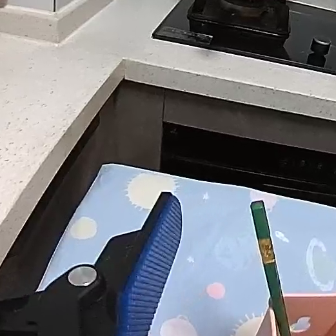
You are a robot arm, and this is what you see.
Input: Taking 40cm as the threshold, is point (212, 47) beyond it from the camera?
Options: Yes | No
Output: Yes
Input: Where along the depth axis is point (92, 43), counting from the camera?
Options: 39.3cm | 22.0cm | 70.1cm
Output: 70.1cm
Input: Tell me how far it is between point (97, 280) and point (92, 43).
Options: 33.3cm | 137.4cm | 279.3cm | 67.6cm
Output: 67.6cm
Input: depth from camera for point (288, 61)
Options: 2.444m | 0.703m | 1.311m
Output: 0.703m
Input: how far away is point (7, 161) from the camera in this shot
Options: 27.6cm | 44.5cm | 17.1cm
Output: 44.5cm
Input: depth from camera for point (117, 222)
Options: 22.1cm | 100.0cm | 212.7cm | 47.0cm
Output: 47.0cm
